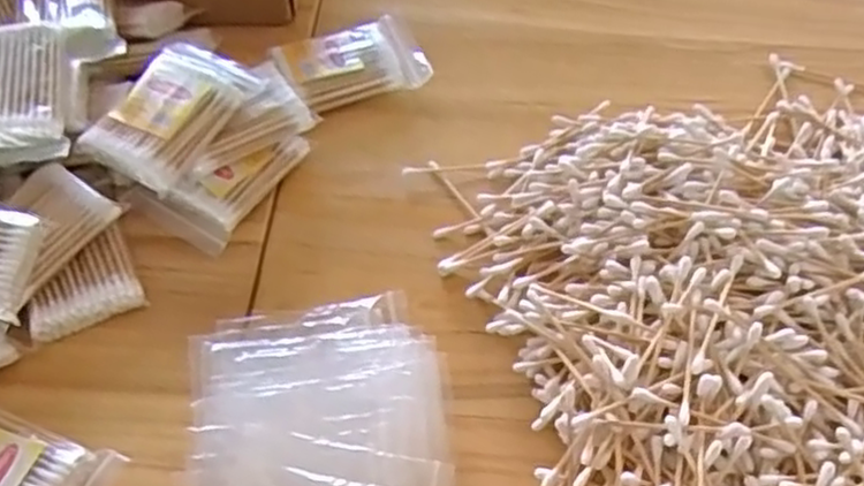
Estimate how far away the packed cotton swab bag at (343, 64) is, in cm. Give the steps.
Endpoints: (290, 84), (418, 46)
Physical size ~ 8.5 cm
Size in the image = sqrt((418 - 290)**2 + (84 - 46)**2) = 134 px
Focal length ~ 780 px
Distance from the camera = focal length * physical size / size in the image = 780 * 8.5 / 134 = 49.5 cm
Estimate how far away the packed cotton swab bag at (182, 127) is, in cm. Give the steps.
Endpoints: (221, 56), (116, 172)
Physical size ~ 8.6 cm
Size in the image = sqrt((221 - 116)**2 + (172 - 56)**2) = 156 px
Distance from the camera = focal length * physical size / size in the image = 780 * 8.6 / 156 = 43.0 cm
